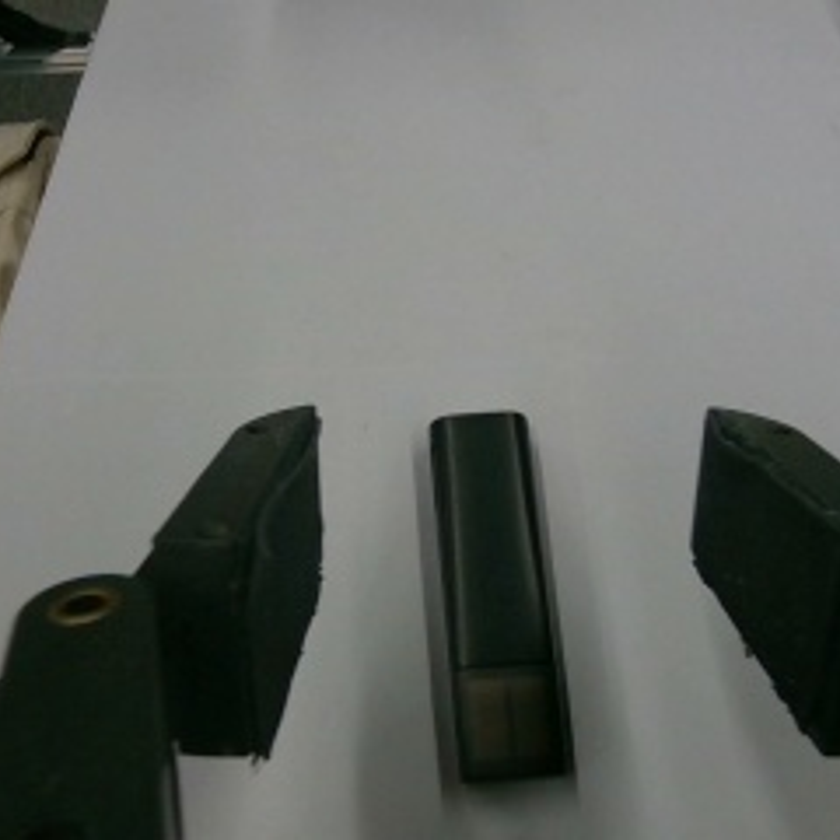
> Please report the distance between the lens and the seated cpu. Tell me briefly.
No seated cpu in view, so I can't say.
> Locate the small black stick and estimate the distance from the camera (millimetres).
(498, 586), 124 mm
